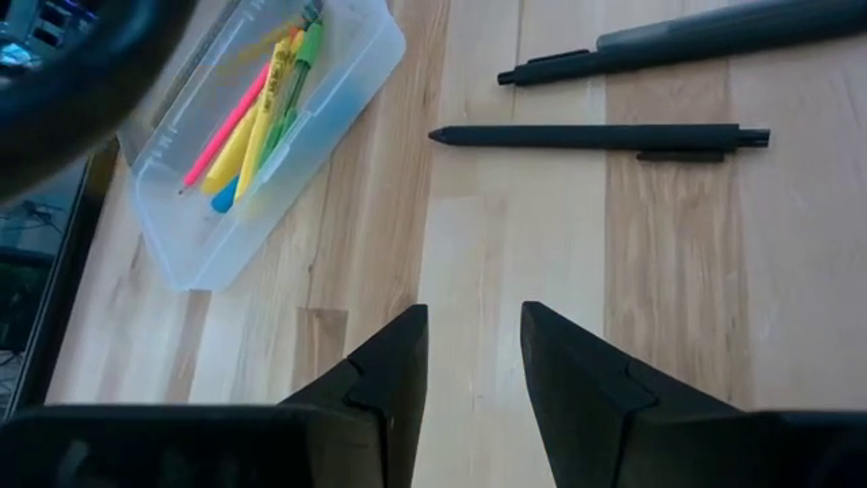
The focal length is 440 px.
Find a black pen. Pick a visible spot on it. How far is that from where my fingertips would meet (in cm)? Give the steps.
Where the fingertips would meet: at (477, 325), depth ≈ 11.0 cm
Black pen: at (699, 143), depth ≈ 16.1 cm
Ahead = object depth - fingertip depth = 16.1 - 11.0 = 5.1 cm
Right of the fingertips ≈ 8.7 cm
Down from the fingertips ≈ -5.8 cm
Distance = √(ahead² + right² + down²) = √(5.1² + 8.7² + (-5.8)²) = 11.6 cm
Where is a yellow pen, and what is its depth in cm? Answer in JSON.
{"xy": [281, 60], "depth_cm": 29.8}
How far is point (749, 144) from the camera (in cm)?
15.4
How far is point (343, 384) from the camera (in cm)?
6.5
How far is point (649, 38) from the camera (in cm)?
18.1
